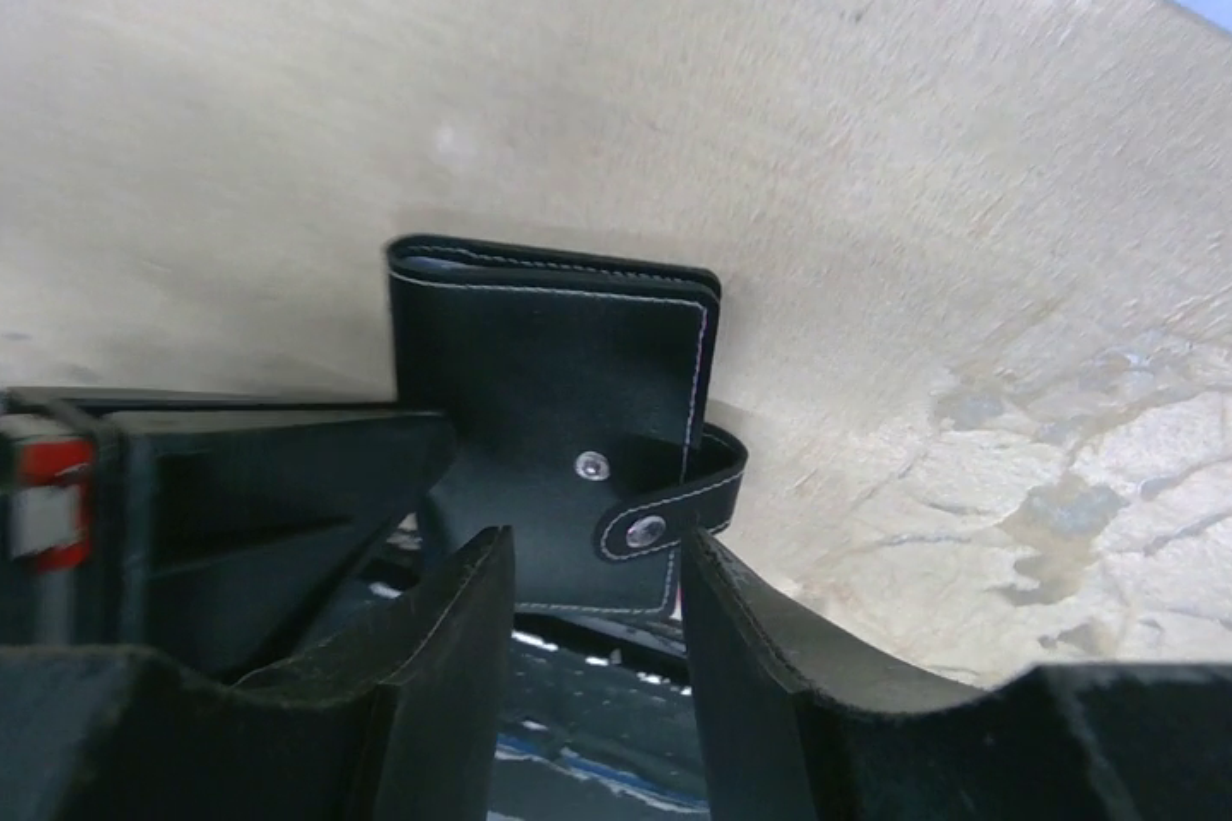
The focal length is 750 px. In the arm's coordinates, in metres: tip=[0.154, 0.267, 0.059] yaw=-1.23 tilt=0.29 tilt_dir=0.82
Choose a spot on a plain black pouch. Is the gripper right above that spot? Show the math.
Plain black pouch: pixel (553, 341)
Going straight down, the gripper lands at: (620, 441)
Gap right in the image: about -0.016 m
Gap up in the image: about 0.026 m
Image right, in the arm's axes = (cos(yaw), sin(yaw)) = (cos(-1.23), sin(-1.23)) = (0.334, -0.942)
Image up, in the arm's axes = (-sin(yaw), cos(yaw)) = (0.942, 0.334)
Move = gap right * image right + gap up * image up = -0.016 * (0.334, -0.942) + 0.026 * (0.942, 0.334) = (0.019, 0.024) m
New position = tip + move = (0.154, 0.267) + (0.019, 0.024) = (0.173, 0.291) m
Length of the move = sqrt(0.019^2 + 0.024^2) = 0.031 m
Lined up (within 0.02 m)? 0.031 >= 0.02, so no
